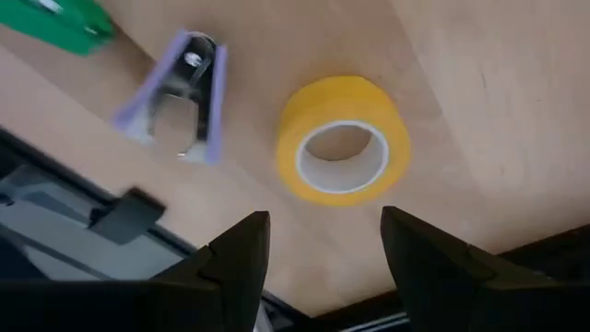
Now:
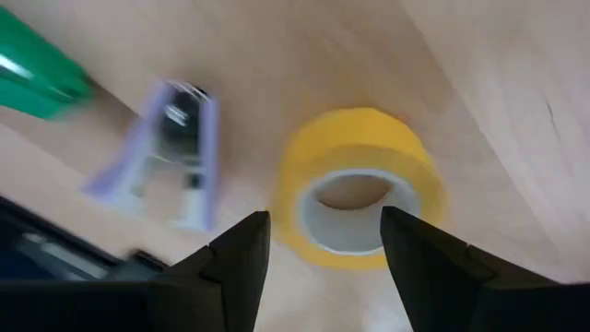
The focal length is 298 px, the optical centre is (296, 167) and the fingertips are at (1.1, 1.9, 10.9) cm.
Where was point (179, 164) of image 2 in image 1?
[191, 103]
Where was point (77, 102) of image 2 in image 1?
[102, 41]
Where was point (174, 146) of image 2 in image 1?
[188, 87]
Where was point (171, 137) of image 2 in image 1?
[186, 80]
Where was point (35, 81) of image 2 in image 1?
[65, 16]
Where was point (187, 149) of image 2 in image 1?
[200, 91]
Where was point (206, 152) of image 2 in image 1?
[216, 95]
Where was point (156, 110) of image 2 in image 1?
[173, 53]
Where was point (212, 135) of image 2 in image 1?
[221, 80]
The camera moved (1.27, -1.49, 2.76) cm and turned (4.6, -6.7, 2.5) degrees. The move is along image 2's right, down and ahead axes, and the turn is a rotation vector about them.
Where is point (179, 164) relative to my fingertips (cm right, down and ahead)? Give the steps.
Match in image 1: (191, 103)
Lens distortion: small
With the camera's turn undone = (191, 103) rotated by (-4.6, 6.7, -2.5) degrees = (228, 133)
Parallax in x = 228 - 179 = 49 px
Pixels from centre = 228 - 296 = -68 px
Depth = (focal length * move right - pixels from centre * move ahead) / parallax = (298 * 1.27 - (-68) * 2.76) / 49 = (378.46 - (-187.68)) / 49 = 566.14 / 49 = 11.6 cm
Right of the camera = (x - centre x) * depth / focal length = (179 - 296) * 11.6 / 298 = -4.6 cm
Down from the camera = (y - centre y) * depth / focal length = (164 - 167) * 11.6 / 298 = -0.1 cm
Offset = (right, down, depth) - fingertips = (-4.6, -0.1, 11.6) - (1.1, 1.9, 10.9) = (-5.7, -2.0, 0.7) cm
Would closing now pinch that exact spot? no
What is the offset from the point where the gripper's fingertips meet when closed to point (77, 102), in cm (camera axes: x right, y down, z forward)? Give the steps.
Match in image 1: (102, 41)
Lens distortion: small
With the camera's turn undone = (102, 41) rotated by (-4.6, 6.7, -2.5) degrees = (149, 82)
Parallax in x = 149 - 77 = 72 px
Pixels from centre = 149 - 296 = -147 px
Depth = (focal length * move right - pixels from centre * move ahead) / parallax = (298 * 1.27 - (-147) * 2.76) / 72 = (378.46 - (-405.72)) / 72 = 784.18 / 72 = 10.9 cm
Right of the camera = (x - centre x) * depth / focal length = (77 - 296) * 10.9 / 298 = -8.0 cm
Down from the camera = (y - centre y) * depth / focal length = (102 - 167) * 10.9 / 298 = -2.4 cm
Offset = (right, down, depth) - fingertips = (-8.0, -2.4, 10.9) - (1.1, 1.9, 10.9) = (-9.1, -4.3, 0.0) cm
Would closing now pinch that exact spot? no
